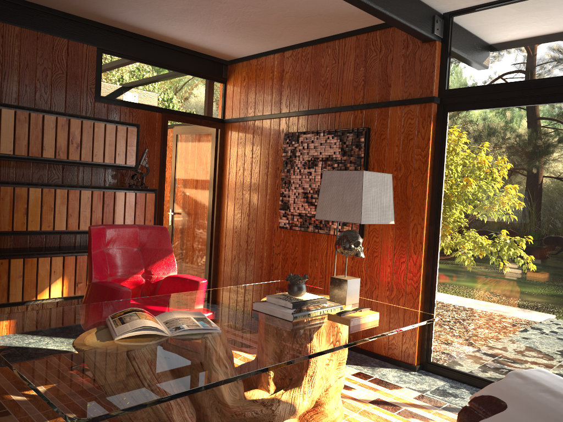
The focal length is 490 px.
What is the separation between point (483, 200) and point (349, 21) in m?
1.69

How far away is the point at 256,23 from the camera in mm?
3923

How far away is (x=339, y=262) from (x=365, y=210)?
5.16ft

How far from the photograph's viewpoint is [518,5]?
314 centimetres

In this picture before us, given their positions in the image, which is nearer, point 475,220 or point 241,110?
point 475,220

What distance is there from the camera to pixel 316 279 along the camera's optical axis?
4.20 meters

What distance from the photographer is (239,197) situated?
195 inches

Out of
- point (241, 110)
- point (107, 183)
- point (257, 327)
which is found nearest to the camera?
point (257, 327)

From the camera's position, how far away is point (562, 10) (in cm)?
296

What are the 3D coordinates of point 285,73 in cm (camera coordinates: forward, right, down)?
(451, 3, -127)

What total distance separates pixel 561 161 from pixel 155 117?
11.0 feet

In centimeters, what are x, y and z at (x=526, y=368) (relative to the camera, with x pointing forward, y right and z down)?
(307, 154, 99)

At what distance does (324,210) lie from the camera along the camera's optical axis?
8.75 ft

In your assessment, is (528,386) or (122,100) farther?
(122,100)

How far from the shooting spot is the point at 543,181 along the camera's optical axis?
3.02 meters

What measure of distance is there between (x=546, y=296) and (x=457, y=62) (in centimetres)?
167

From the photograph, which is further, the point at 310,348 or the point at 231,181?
the point at 231,181

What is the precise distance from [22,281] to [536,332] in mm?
3526

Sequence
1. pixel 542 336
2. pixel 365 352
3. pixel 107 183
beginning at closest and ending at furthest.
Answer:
pixel 542 336 → pixel 365 352 → pixel 107 183

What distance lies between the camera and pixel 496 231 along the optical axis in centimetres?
321

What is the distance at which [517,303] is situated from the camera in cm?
311

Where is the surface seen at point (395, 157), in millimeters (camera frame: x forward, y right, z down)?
(3667, 858, -399)

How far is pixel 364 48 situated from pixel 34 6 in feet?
8.44
